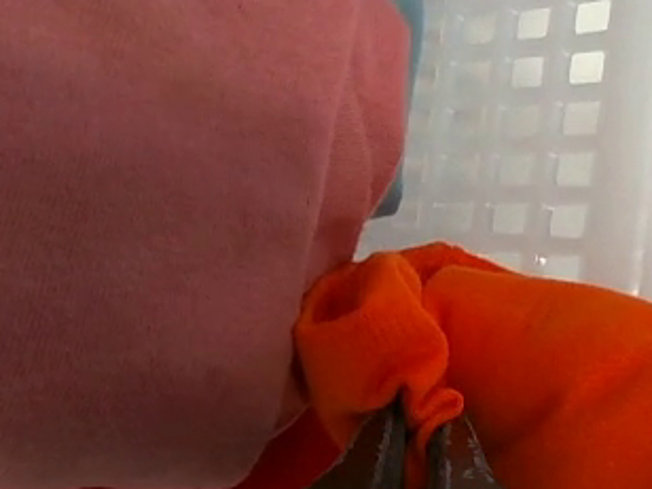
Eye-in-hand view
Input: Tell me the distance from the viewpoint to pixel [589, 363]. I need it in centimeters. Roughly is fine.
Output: 12
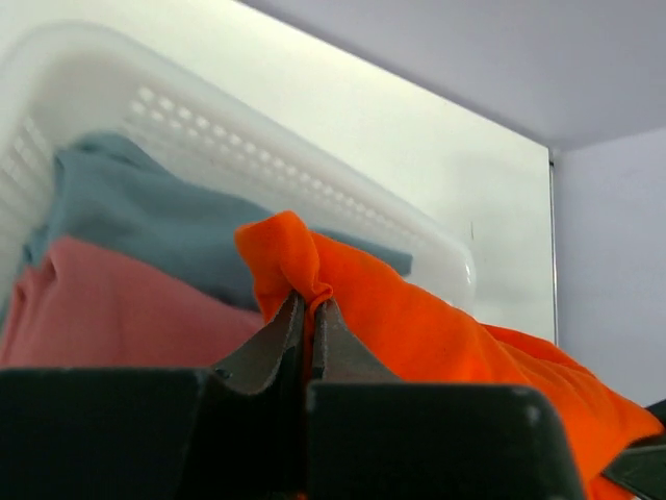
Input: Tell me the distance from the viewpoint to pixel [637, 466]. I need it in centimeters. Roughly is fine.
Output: 22
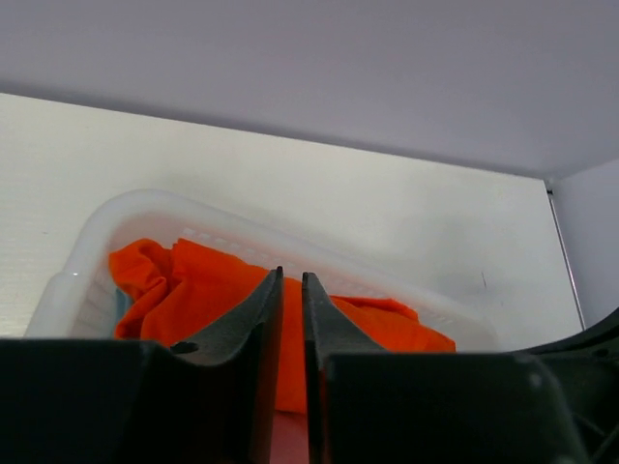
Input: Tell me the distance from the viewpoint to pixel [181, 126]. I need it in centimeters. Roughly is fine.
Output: 35
